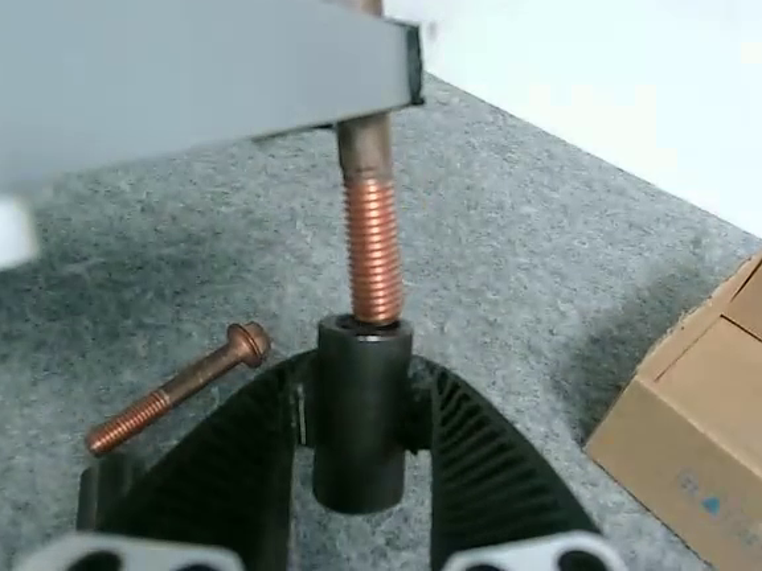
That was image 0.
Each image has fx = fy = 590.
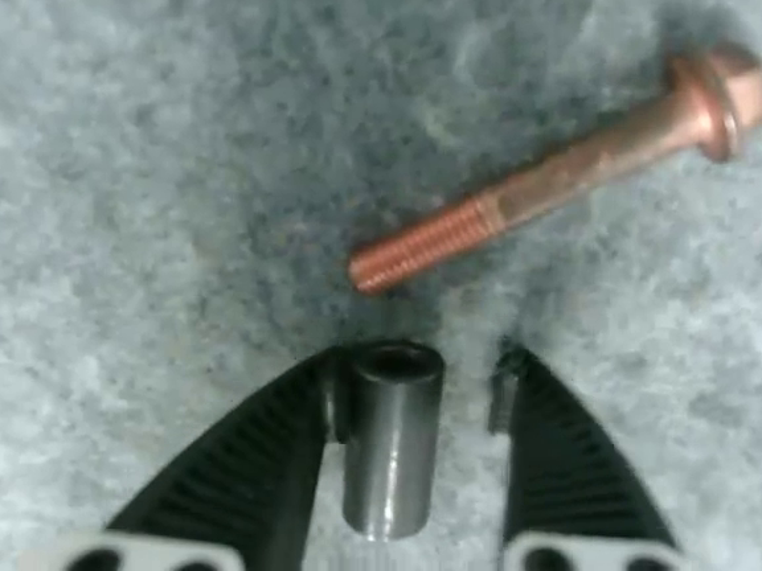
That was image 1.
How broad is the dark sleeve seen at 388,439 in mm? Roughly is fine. 20 mm.
